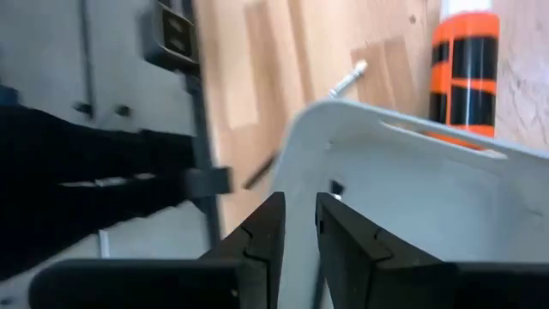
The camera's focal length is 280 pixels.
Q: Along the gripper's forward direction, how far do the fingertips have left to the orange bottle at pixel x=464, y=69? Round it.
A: 7cm or so.
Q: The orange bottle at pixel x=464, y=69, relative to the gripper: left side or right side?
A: From what I can see, right.
